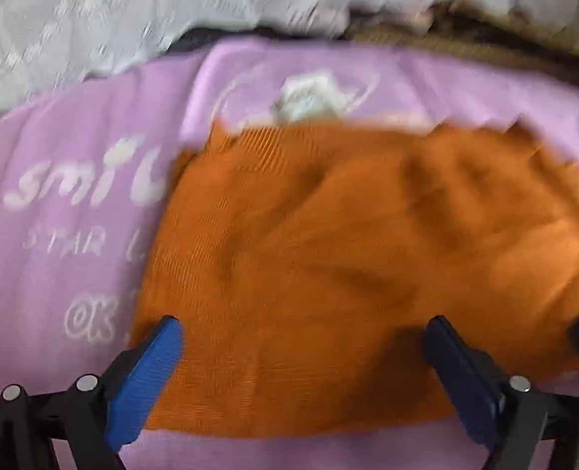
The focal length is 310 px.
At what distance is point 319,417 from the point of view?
0.333ft

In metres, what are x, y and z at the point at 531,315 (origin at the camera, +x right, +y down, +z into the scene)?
(0.117, 0.040, 0.112)

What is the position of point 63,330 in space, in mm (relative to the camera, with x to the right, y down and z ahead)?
(-134, 56, 139)

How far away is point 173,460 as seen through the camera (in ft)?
0.318

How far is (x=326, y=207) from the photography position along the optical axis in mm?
169

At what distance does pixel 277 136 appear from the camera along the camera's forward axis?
21.2cm

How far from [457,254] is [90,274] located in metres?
0.212

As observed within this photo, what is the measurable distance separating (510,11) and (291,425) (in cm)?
67.3

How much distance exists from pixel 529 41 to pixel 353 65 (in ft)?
1.510

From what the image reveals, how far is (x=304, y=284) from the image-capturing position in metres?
0.135

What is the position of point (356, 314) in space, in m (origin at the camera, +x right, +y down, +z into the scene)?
(0.028, 0.033, 0.122)

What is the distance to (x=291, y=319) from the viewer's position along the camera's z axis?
12.3 cm

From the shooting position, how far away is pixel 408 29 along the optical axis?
0.422 metres

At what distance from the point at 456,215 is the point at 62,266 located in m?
0.251

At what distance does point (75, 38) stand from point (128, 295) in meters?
0.552

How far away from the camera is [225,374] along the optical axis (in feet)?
0.367

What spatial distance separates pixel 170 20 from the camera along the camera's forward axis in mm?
406

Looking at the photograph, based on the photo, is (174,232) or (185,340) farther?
(174,232)

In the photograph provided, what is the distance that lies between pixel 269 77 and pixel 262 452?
1.061 ft

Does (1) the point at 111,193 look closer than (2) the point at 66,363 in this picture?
No

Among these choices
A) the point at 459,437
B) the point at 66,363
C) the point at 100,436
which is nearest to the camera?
the point at 100,436

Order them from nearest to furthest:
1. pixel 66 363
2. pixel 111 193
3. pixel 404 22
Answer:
pixel 66 363 → pixel 111 193 → pixel 404 22

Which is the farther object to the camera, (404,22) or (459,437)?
(404,22)
